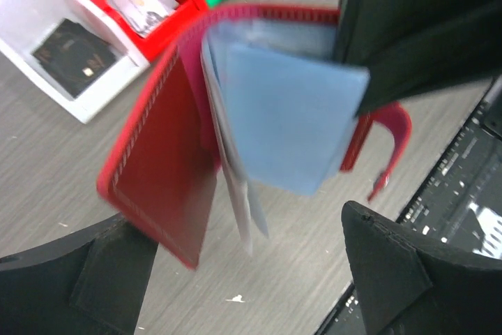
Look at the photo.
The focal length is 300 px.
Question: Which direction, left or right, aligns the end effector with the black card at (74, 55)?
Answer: left

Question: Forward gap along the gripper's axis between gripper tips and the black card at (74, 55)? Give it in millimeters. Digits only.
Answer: 319

